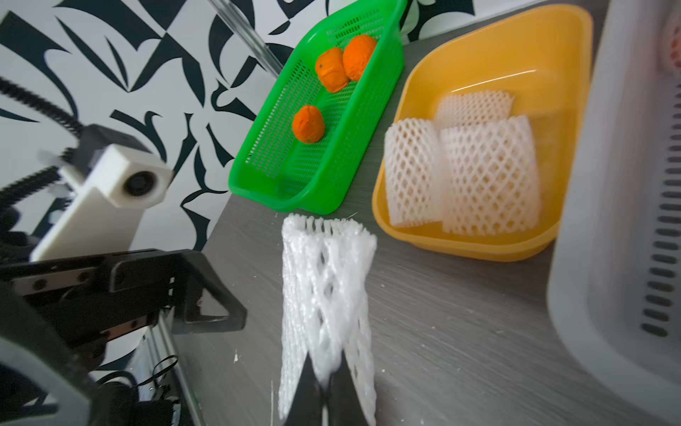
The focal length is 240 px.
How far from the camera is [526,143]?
18.5cm

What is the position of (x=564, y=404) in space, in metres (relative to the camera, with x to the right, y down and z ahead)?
(0.171, 0.127, 0.172)

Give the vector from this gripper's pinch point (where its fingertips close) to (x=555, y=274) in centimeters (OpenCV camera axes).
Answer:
(11.9, -2.2, 2.9)

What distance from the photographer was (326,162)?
0.300 m

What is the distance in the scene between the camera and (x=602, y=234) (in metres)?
0.137

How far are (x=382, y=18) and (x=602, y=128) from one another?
15.06 inches

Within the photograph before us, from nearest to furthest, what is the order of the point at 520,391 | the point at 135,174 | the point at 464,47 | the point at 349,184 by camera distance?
the point at 135,174 → the point at 520,391 → the point at 464,47 → the point at 349,184

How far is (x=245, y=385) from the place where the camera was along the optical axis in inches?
14.44

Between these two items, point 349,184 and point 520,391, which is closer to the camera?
point 520,391

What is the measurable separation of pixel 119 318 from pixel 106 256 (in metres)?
0.044

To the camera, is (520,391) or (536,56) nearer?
(520,391)

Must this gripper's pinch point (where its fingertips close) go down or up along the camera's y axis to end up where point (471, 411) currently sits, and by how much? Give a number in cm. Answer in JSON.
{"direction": "down", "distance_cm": 10.3}

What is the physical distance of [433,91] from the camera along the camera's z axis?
1.085 feet

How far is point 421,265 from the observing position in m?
0.273

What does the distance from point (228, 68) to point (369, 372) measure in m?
0.784

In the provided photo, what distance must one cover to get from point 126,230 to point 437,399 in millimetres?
290

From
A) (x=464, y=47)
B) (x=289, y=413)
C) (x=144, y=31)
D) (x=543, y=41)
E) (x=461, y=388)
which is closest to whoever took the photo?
(x=289, y=413)

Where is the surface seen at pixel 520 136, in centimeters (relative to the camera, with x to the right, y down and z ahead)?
(15.1, -5.7, 18.5)

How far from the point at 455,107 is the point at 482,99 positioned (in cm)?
2.7

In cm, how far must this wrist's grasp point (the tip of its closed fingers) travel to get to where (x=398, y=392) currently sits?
19.5

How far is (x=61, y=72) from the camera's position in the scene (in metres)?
0.474

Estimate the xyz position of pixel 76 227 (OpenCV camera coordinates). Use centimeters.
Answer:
(-15.9, 0.7, 15.1)

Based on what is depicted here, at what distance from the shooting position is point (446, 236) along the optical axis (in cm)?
25.1

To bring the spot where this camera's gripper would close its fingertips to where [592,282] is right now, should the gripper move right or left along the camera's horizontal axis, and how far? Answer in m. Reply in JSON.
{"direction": "right", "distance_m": 0.138}

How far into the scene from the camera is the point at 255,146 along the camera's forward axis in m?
0.486

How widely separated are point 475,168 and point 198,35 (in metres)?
0.725

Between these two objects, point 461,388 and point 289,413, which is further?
point 461,388
